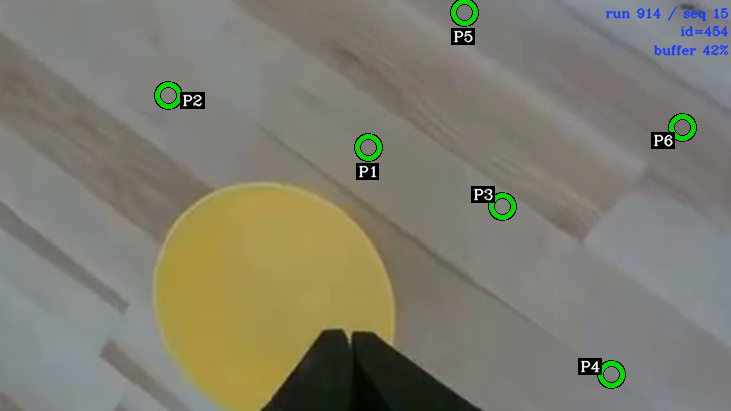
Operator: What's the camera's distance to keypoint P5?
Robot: 29.0 centimeters
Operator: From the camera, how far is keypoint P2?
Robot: 32.4 centimeters
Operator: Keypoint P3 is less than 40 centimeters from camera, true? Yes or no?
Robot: yes
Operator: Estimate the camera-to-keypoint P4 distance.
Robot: 30.4 centimeters
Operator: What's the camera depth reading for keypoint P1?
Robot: 30.8 centimeters
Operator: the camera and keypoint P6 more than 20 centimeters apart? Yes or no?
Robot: yes
